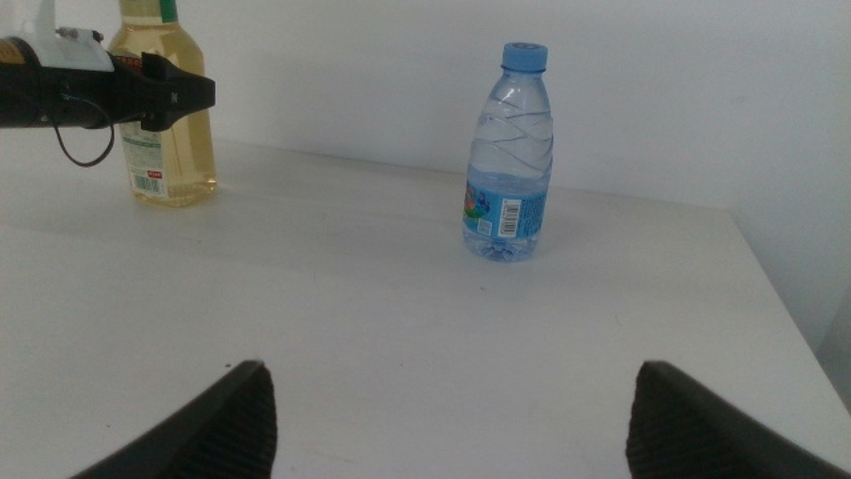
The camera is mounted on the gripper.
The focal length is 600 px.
1. What's the camera's distance to the bottle at (509,166)? Use millimetres. Roughly is fine. Tell me briefly.
Roughly 455 millimetres.
2. How far does the bottle at (509,166) extend at its longest? Use millimetres. Roughly is fine. Tell me briefly.
169 millimetres.
3. More than 80 millimetres wide: is that true of the bottle at (509,166)?
Nope
